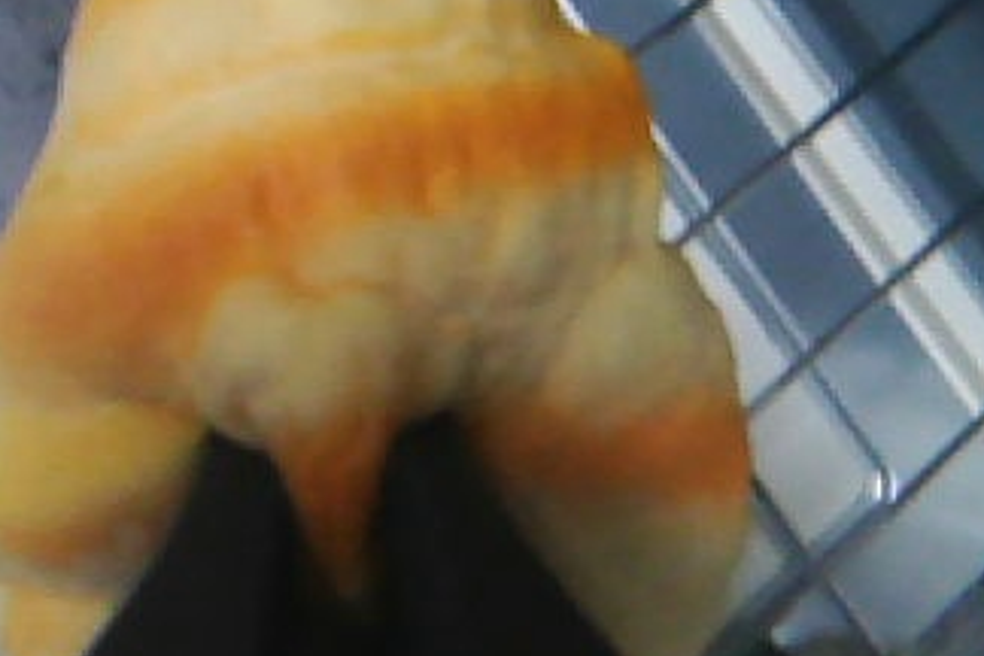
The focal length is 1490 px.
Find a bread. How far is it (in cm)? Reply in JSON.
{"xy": [341, 201], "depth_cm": 11.8}
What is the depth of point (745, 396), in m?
0.246
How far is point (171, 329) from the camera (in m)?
0.117
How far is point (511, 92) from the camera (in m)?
0.127
